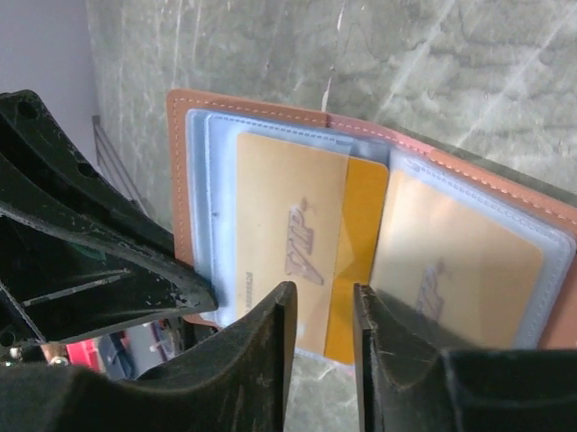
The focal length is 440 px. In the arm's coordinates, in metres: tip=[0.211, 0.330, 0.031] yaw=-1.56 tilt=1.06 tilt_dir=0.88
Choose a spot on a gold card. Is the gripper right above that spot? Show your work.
Gold card: at (459, 267)
Where the gripper would land: (374, 278)
Gap right in the picture ≈ 0.042 m
Gap up in the picture ≈ 0.018 m
Picture right, in the arm's axes = (cos(yaw), sin(yaw)) = (cos(-1.56), sin(-1.56)) = (0.011, -1.000)
Picture up, in the arm's axes = (-sin(yaw), cos(yaw)) = (1.000, 0.011)
Move = gap right * picture right + gap up * picture up = 0.042 * (0.011, -1.000) + 0.018 * (1.000, 0.011) = (0.018, -0.042) m
New position = tip + move = (0.211, 0.330) + (0.018, -0.042) = (0.229, 0.288) m
Distance to move = sqrt(0.018^2 + (-0.042)^2) = 0.046 m
Lined up (within 0.02 m)? 0.046 >= 0.02, so no
